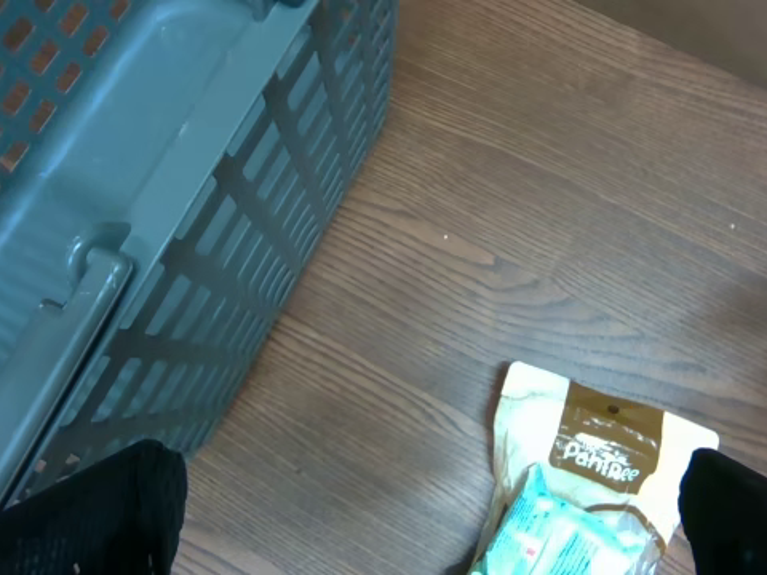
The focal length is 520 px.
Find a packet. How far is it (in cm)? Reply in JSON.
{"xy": [593, 449], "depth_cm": 35.0}
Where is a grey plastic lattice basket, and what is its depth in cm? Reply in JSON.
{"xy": [146, 130], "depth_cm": 42.0}
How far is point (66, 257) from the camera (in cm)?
39.7
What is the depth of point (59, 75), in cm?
39.6
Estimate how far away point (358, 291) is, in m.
0.417
